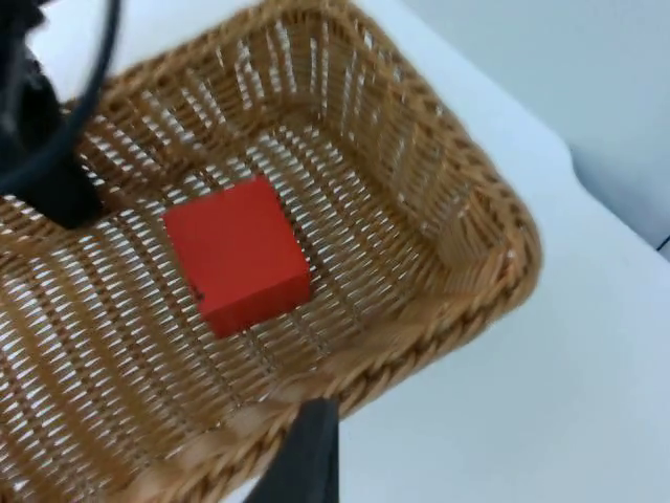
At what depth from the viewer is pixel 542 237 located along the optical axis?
1.912ft

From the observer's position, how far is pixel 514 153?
0.62 m

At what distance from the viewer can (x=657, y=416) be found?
20.15 inches

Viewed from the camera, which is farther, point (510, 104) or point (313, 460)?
point (510, 104)

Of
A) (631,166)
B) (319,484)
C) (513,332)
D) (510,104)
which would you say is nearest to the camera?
(319,484)

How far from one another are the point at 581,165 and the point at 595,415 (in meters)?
0.26

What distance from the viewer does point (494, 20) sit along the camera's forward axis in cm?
61.5

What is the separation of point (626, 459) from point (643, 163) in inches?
10.15

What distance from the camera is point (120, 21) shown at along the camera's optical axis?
678 millimetres

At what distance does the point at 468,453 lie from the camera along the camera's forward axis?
493 millimetres

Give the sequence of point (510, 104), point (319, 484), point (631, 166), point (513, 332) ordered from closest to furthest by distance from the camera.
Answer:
point (319, 484) < point (513, 332) < point (631, 166) < point (510, 104)

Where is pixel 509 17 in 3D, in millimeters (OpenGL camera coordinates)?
(163, 235, -599)

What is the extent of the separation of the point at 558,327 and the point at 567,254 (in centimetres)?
7.4

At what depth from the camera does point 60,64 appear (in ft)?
2.14

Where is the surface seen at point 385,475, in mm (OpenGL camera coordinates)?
(39, -155, -483)

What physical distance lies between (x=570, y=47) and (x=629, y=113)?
7.7 centimetres

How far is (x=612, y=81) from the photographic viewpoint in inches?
21.60

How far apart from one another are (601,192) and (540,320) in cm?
17.5

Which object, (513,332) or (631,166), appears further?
(631,166)

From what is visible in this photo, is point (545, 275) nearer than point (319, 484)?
No

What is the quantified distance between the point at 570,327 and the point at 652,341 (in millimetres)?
69

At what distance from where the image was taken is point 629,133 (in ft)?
1.86

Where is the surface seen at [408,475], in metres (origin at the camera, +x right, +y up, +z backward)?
(0.056, -0.155, -0.483)
